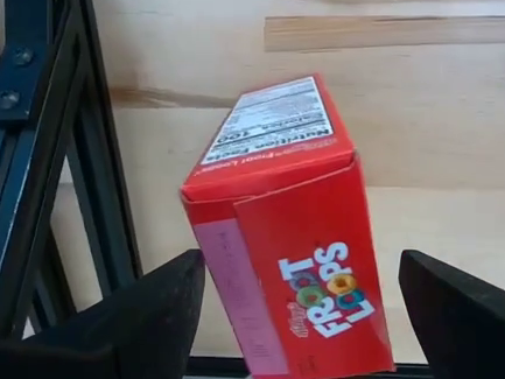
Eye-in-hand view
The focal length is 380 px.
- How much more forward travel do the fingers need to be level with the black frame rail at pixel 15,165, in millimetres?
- Approximately 41 mm
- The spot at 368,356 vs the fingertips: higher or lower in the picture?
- Lower
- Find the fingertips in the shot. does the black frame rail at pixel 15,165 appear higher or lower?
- Higher
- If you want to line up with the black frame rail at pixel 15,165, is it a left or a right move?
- Left
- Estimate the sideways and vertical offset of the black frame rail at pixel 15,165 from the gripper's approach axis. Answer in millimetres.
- Left 108 mm, then up 20 mm
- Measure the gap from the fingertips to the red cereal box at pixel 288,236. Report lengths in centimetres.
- Approximately 2.1 cm
